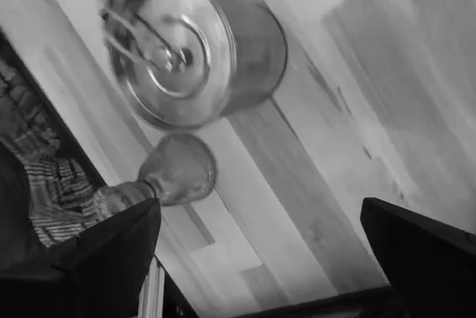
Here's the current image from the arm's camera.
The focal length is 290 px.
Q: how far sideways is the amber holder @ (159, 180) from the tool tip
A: left: 7.5 centimetres
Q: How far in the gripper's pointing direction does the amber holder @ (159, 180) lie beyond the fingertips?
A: 11.1 centimetres
